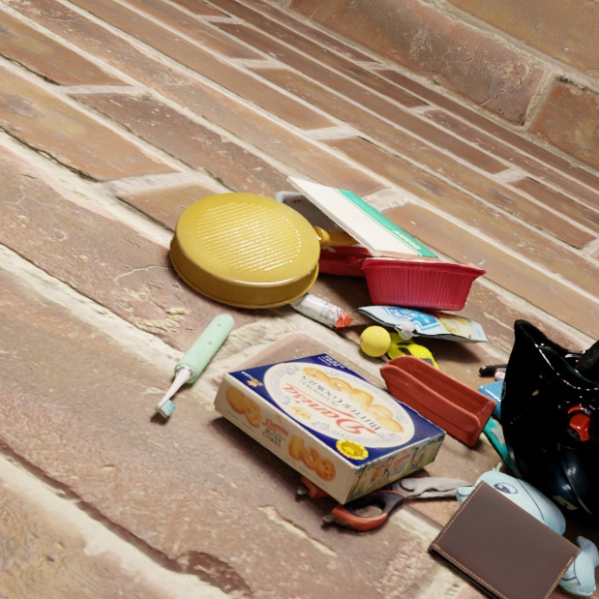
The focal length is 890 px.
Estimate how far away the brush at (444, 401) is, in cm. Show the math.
Edges: (383, 365), (484, 426)
Physical size across the line of sight: about 14.4 cm
Size in the image = sqrt((484 - 383)^2 + (426 - 365)^2) = 118 px
Depth = focal length * physical size / size in the image = 890 * 14.4 / 118 = 108.6 cm
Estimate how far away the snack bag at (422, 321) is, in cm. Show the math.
Edges: (361, 314), (483, 329)
Physical size across the line of sight: about 17.3 cm
Size in the image = sqrt((483 - 361)^2 + (329 - 314)^2) = 123 px
Depth = focal length * physical size / size in the image = 890 * 17.3 / 123 = 125.2 cm
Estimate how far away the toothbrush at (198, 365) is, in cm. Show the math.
Edges: (230, 314), (155, 414)
Physical size across the line of sight: about 13.5 cm
Size in the image = sqrt((230 - 155)^2 + (414 - 314)^2) = 125 px
Depth = focal length * physical size / size in the image = 890 * 13.5 / 125 = 96.1 cm
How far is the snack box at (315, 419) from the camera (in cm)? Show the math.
Edges: (241, 369), (401, 478)
Physical size across the line of sight: about 20.4 cm
Size in the image = sqrt((401 - 241)^2 + (478 - 369)^2) = 194 px
Depth = focal length * physical size / size in the image = 890 * 20.4 / 194 = 93.6 cm
